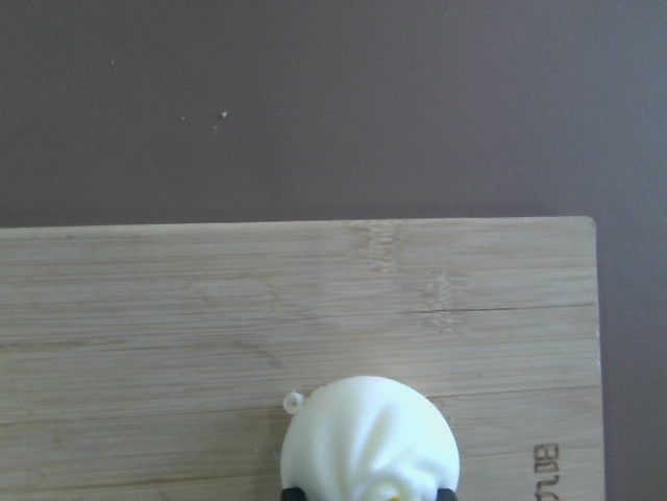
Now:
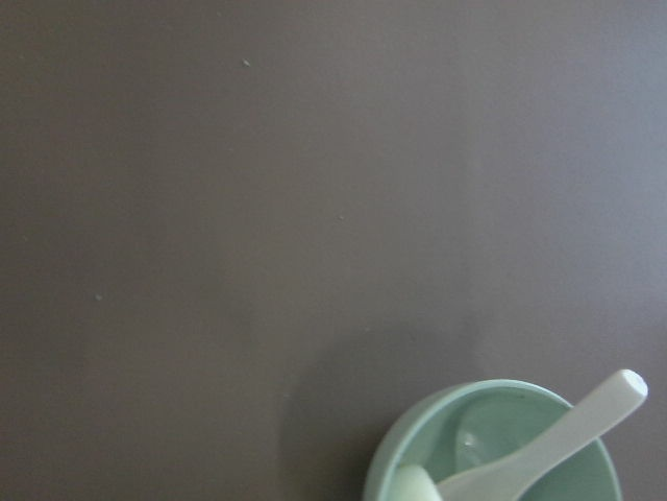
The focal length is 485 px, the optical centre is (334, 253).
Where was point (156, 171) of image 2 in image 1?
out of view
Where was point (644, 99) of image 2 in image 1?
out of view
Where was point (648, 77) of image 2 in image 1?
out of view
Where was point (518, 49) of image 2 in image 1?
out of view
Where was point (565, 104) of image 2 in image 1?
out of view
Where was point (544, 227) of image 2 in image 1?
out of view
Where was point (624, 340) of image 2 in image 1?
out of view
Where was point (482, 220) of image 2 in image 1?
out of view
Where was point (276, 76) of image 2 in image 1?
out of view
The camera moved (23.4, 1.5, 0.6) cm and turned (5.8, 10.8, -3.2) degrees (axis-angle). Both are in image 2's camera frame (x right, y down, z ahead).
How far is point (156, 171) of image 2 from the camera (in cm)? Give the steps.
In image 1: out of view, so can't triangulate
Depth by eye: about 24.5 cm
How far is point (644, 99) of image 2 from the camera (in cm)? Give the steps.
In image 1: out of view, so can't triangulate
Depth by eye: about 36.1 cm
